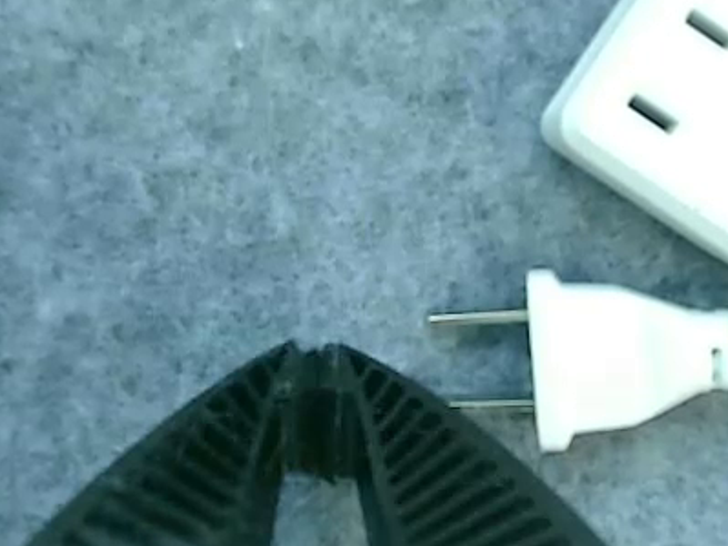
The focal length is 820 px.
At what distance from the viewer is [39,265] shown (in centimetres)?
12.5

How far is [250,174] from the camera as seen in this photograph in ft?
0.396

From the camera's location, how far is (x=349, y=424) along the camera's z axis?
0.107 metres

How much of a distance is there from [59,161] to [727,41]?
94 millimetres

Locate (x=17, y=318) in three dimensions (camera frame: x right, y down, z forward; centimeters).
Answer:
(-5.2, 0.7, 12.6)

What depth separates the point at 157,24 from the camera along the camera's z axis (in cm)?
11.9

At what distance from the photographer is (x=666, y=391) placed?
107 millimetres

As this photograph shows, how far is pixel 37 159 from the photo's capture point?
12.3 centimetres

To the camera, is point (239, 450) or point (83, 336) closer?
point (239, 450)

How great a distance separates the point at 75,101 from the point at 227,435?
2.22 inches

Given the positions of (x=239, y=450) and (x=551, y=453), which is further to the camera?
(x=551, y=453)

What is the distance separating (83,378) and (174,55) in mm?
50

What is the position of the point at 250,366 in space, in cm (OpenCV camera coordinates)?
(-1.5, 1.2, 11.1)

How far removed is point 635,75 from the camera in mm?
98

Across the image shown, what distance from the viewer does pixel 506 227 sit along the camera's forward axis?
0.119 m

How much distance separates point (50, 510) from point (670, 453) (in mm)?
92

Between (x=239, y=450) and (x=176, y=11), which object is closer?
(x=239, y=450)

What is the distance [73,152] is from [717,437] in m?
0.102

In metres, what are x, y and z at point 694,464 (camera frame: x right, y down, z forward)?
(0.048, 0.028, 0.120)

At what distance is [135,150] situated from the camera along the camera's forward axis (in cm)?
12.2
